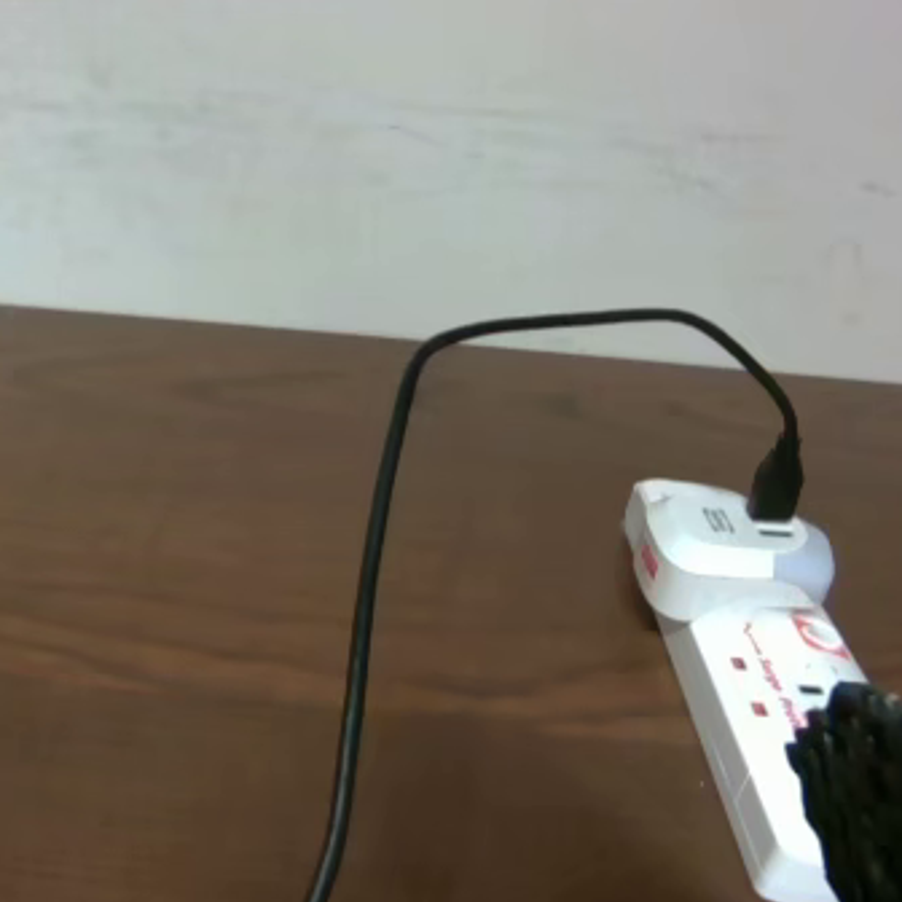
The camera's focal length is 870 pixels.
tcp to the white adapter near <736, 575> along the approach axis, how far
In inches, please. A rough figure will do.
8 inches forward.
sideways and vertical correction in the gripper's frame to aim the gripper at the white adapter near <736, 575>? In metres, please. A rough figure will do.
You'd move 0.14 metres to the right and 0.10 metres down.
